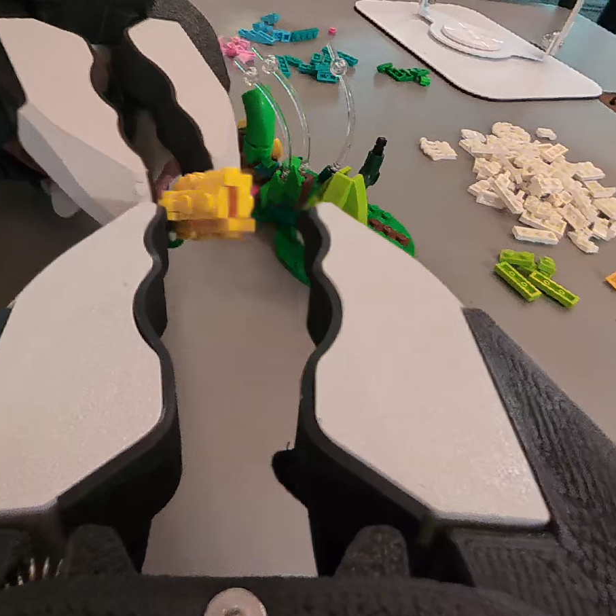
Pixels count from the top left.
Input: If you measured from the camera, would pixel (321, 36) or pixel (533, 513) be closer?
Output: Pixel (533, 513).
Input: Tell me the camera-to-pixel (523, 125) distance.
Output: 442 mm.
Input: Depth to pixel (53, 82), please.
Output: 149 mm.
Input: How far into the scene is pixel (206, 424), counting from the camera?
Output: 198 mm.
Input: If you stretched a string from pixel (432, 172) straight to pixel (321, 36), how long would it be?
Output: 220 mm.
